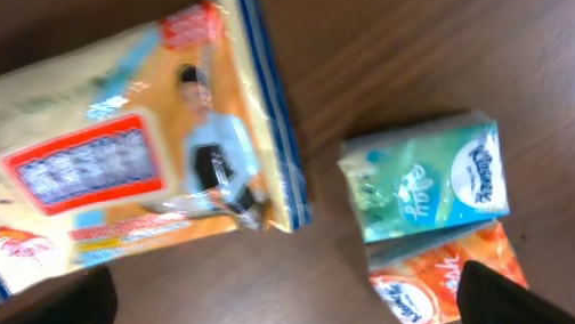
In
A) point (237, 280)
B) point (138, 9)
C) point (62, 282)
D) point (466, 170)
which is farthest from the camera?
point (62, 282)

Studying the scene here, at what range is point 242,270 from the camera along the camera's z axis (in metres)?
0.25

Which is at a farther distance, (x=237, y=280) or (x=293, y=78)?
(x=237, y=280)

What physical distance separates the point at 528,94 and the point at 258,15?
14.4cm

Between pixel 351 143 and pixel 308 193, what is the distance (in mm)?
42

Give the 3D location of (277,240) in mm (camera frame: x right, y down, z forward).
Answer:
(-6, 50, 238)

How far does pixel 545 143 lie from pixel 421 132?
2.86 inches

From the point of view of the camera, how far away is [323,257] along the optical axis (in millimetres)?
238

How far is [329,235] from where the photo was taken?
9.13 inches

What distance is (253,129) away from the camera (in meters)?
0.19

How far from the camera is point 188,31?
0.17 metres

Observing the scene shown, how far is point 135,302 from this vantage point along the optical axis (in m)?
0.28

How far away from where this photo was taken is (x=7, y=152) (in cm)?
20.0

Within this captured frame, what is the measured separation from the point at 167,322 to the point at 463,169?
231 mm

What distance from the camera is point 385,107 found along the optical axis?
0.20 m

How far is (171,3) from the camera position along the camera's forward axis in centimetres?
19.6

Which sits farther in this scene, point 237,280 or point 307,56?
point 237,280

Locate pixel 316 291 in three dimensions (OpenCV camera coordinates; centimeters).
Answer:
(1.9, 8.6, 24.8)

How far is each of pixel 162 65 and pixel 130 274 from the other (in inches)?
6.40

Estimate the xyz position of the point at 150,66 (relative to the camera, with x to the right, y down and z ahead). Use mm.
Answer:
(-66, -46, 178)

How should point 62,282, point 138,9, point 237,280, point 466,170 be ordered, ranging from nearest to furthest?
1. point 466,170
2. point 138,9
3. point 237,280
4. point 62,282

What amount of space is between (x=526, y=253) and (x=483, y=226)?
0.05m
